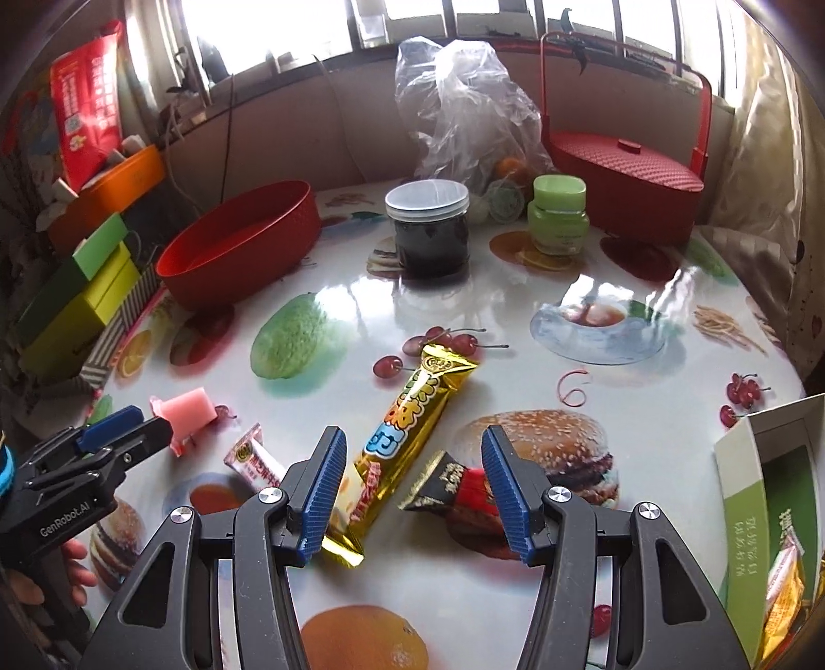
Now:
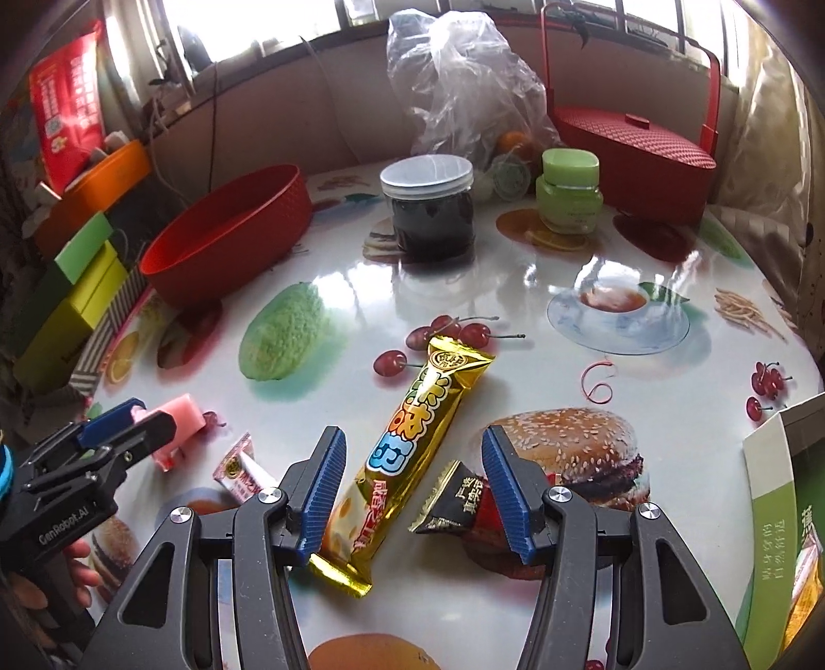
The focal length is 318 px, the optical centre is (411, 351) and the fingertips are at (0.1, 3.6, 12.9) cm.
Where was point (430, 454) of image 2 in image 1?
[419, 444]
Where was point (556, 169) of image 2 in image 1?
[546, 195]
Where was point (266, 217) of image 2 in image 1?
[278, 230]
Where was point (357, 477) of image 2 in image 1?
[355, 460]
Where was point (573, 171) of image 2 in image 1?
[562, 197]
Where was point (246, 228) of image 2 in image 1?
[259, 240]
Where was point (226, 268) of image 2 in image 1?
[240, 276]
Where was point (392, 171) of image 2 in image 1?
[395, 194]
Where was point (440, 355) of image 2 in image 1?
[431, 360]
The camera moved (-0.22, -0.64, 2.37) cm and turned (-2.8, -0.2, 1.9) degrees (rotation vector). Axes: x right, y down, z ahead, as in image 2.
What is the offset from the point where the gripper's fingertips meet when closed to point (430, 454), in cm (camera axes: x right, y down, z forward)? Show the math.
Match in image 1: (419, 444)
Lens distortion: small
With the camera's turn undone = (419, 444) rotated by (2.8, 0.2, -1.9) degrees = (423, 427)
Parallax in y = 427 - 454 = -27 px
Pixels from centre = 427 - 351 = 76 px
Depth = (focal length * move down - pixels from centre * move ahead) / parallax = (318 * (-0.64) - 76 * 2.37) / (-27) = (-203.52 - 180.12) / (-27) = -383.64 / (-27) = 14.2 cm
Right of the camera ~ 0.9 cm
Down from the camera ~ 4.8 cm
Offset = (right, down, depth) - fingertips = (0.9, 4.8, 14.2) - (0.1, 3.6, 12.9) = (0.8, 1.2, 1.3) cm
Between the fingers? maybe
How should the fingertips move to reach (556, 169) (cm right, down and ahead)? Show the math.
Match in image 1: (546, 195)
Lens distortion: too large to triangulate
Depth by eye ~ 19.4 cm
Right of the camera ~ 11.0 cm
Down from the camera ~ -13.8 cm
Offset = (right, down, depth) - fingertips = (11.0, -13.8, 19.4) - (0.1, 3.6, 12.9) = (10.9, -17.4, 6.5) cm
Between the fingers? no
